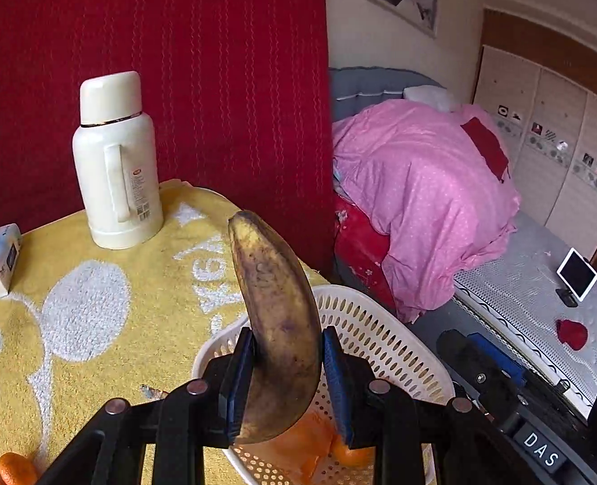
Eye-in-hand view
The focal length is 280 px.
What's the distance to the banana at pixel [277, 327] from the camera position? Measure in inches. Roughly is fine. Number only. -> 4
i need the depth for pixel [413, 280]
Measure in inches. Roughly is fine. Number only. -> 40
I wonder if pixel [195, 101] is further away from the camera than pixel [330, 256]. True or false? -> false
What distance is pixel [397, 286] from the camera at? Measure in inches. Roughly is fine. Number only. -> 42
Less than 2 inches between the lens and pixel [211, 379]? True or false? -> false
Compare the depth of pixel [428, 52] and pixel [353, 146]. Which is farther? -> pixel [428, 52]
